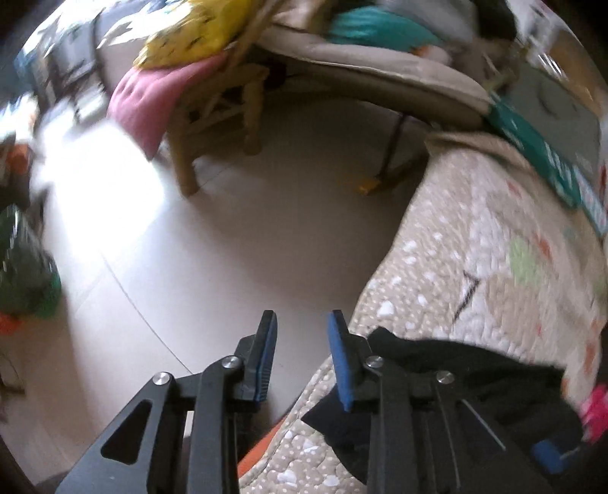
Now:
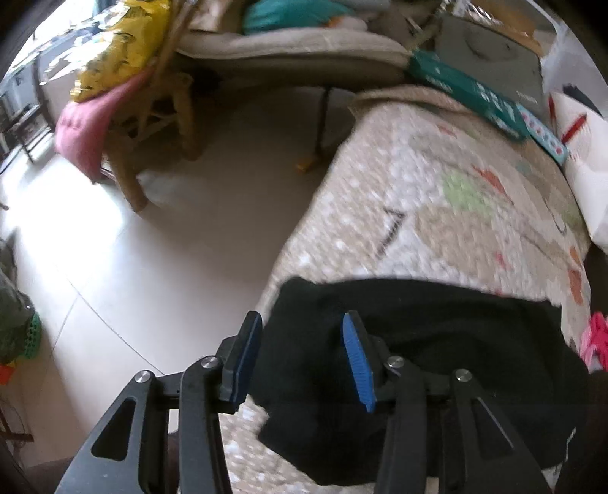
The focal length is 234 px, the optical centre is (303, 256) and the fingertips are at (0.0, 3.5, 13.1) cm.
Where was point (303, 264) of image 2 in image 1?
[385, 313]
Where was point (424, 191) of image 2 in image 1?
[496, 259]
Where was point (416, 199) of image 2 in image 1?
[489, 267]
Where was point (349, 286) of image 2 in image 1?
[427, 344]
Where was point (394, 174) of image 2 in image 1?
[473, 236]
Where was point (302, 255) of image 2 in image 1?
[384, 303]
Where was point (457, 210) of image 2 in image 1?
[517, 280]
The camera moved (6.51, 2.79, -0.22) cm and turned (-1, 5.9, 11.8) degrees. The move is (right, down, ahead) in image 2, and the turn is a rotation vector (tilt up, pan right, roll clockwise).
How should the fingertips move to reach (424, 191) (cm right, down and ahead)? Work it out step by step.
Match in image 1: (496, 259)
Lens distortion: too large to triangulate
Depth by eye ≈ 23.5 cm
Right of the camera ≈ 13.9 cm
Down from the camera ≈ -7.4 cm
Offset = (right, down, depth) - fingertips = (13.9, -7.4, 23.5) - (0.0, 3.5, 13.1) = (13.9, -10.9, 10.4) cm
Is that point where the fingertips would close? no
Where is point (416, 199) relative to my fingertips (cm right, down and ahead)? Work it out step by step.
Match in image 1: (489, 267)
Lens distortion: too large to triangulate
Depth by eye ≈ 22.9 cm
Right of the camera ≈ 12.4 cm
Down from the camera ≈ -6.2 cm
Offset = (right, down, depth) - fingertips = (12.4, -6.2, 22.9) - (0.0, 3.5, 13.1) = (12.4, -9.7, 9.8) cm
Is that point where the fingertips would close? no
